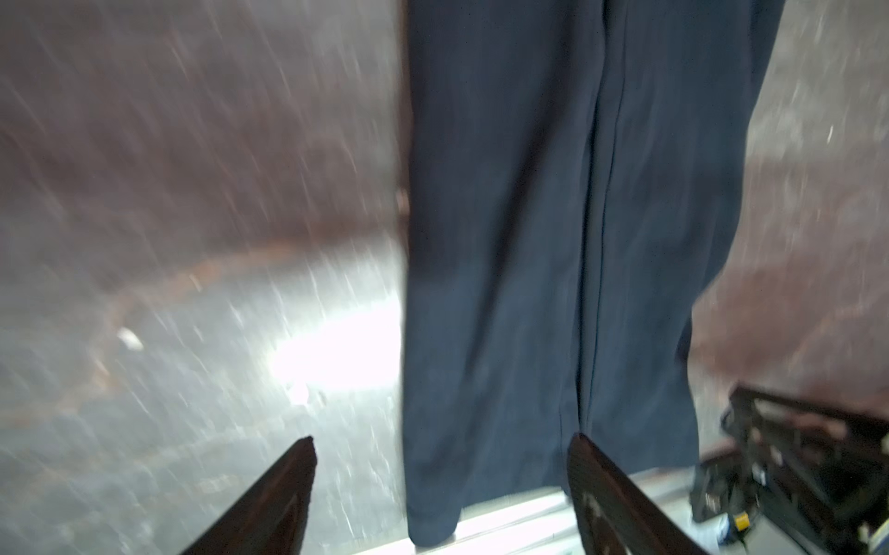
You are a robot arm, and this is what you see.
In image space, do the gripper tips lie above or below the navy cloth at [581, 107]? below
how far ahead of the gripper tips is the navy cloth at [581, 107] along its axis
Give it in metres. 0.126 metres
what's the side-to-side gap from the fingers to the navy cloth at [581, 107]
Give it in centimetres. right by 7.6 centimetres
